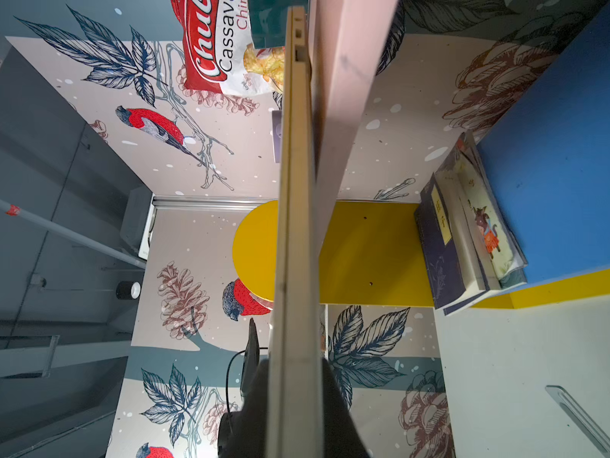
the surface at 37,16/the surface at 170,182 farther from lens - The surface at 170,182
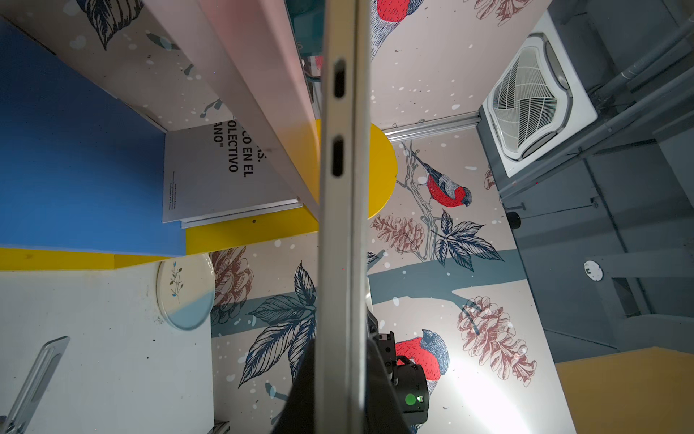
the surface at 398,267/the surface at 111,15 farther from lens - The surface at 398,267
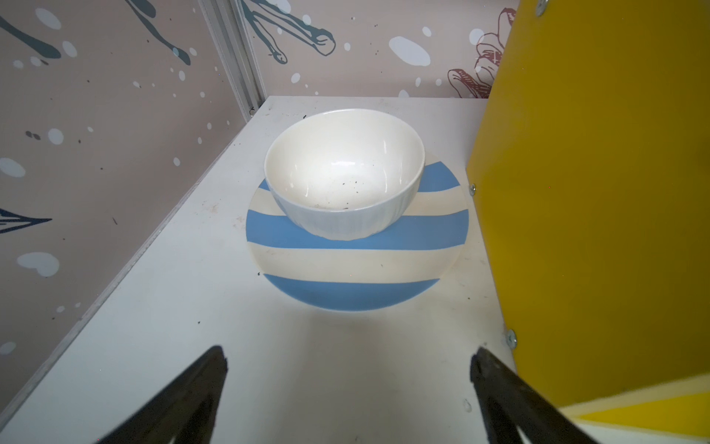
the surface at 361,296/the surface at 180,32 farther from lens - The surface at 180,32
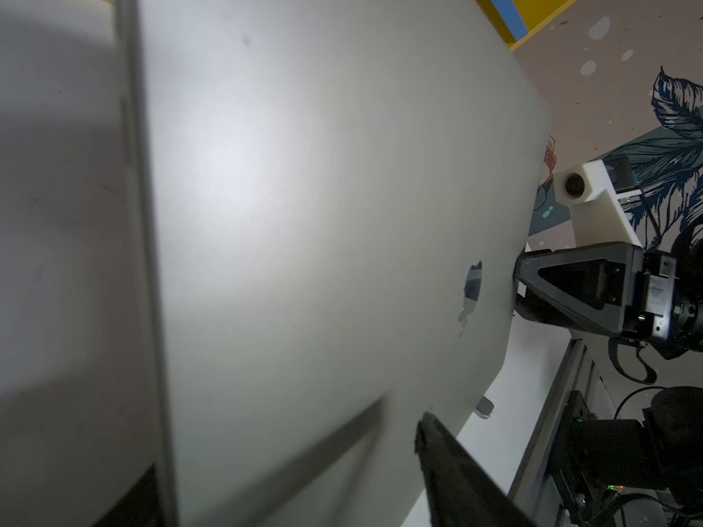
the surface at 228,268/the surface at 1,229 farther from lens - The surface at 1,229
